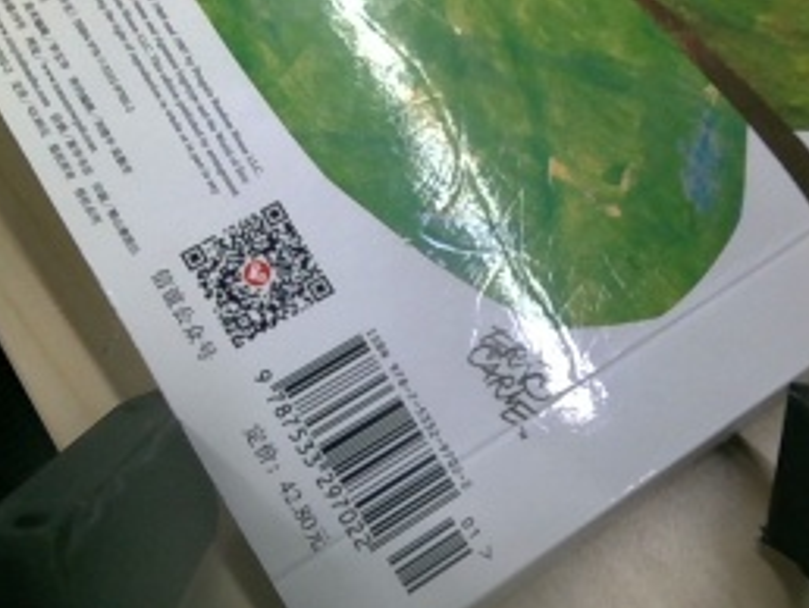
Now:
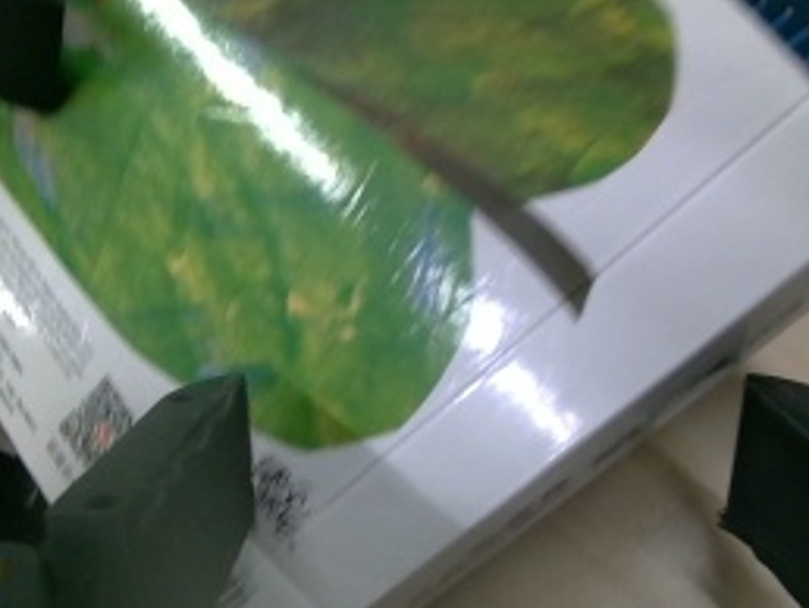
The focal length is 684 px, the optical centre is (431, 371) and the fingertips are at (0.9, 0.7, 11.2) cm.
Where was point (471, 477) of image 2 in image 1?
[725, 382]
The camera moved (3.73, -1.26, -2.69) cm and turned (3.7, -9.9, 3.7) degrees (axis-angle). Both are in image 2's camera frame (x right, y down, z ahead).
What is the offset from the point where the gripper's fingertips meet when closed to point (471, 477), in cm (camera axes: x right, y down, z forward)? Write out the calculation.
Match in image 1: (725, 382)
Lens distortion: small
With the camera's turn undone = (725, 382) rotated by (-3.7, 9.9, -3.7) degrees = (880, 405)
Disparity in x = 880 - 471 = 409 px
Pixels from centre = 880 - 431 = 449 px
Depth = (focal length · move right - pixels from centre · move ahead) / disparity = (684 · 3.73 - 449 · (-2.69)) / 409 = (2551.32 - (-1207.81)) / 409 = 3759.13 / 409 = 9.2 cm
Right of the camera = (x - centre x) · depth / focal length = (471 - 431) · 9.2 / 684 = 0.5 cm
Down from the camera = (y - centre y) · depth / focal length = (477 - 371) · 9.2 / 684 = 1.4 cm
Offset = (right, down, depth) - fingertips = (0.5, 1.4, 9.2) - (0.9, 0.7, 11.2) = (-0.4, 0.7, -2.0) cm
If I closed now, would that point be between the fingertips? yes
